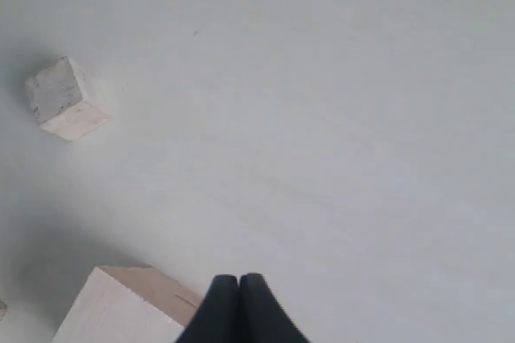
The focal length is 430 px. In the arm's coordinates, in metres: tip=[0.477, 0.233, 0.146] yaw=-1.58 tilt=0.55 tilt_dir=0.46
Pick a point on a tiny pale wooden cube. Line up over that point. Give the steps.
Tiny pale wooden cube: pixel (64, 96)
Going straight down, the gripper lands at: (300, 271)
Offset right in the image ≈ -0.165 m
Offset up in the image ≈ 0.120 m
Image right, in the arm's axes = (cos(yaw), sin(yaw)) = (cos(-1.58), sin(-1.58)) = (-0.009, -1.000)
Image up, in the arm's axes = (-sin(yaw), cos(yaw)) = (1.000, -0.009)
Move = offset right × image right + offset up × image up = -0.165 × (-0.009, -1.000) + 0.120 × (1.000, -0.009) = (0.121, 0.164) m
Target = tip + move = (0.477, 0.233) + (0.121, 0.164) = (0.598, 0.397) m
Distance to move = √(0.121² + 0.164²) = 0.204 m
Lined up to begin with (within 0.02 m)? 0.204 ≥ 0.02, so no
